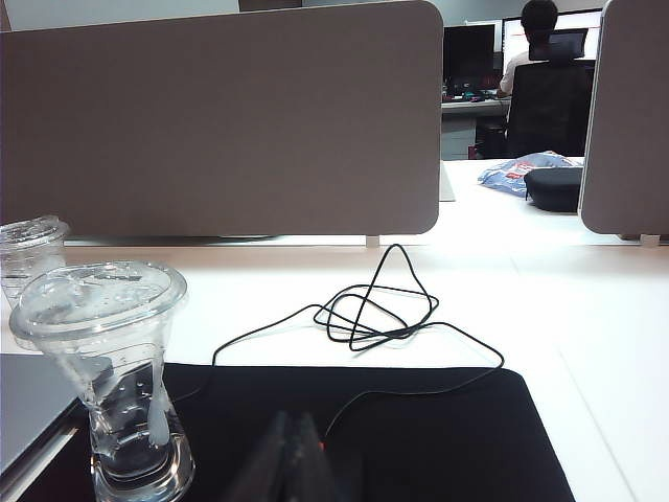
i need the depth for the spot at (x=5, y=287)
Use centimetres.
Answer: 54.0 centimetres
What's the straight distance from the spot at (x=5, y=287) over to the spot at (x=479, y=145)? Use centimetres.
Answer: 332.6 centimetres
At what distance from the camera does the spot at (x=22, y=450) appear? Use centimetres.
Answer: 33.7 centimetres
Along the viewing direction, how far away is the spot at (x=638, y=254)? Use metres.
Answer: 0.666 metres
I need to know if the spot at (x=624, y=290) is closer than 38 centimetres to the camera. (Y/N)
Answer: N
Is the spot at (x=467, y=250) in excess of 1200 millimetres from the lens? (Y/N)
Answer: N
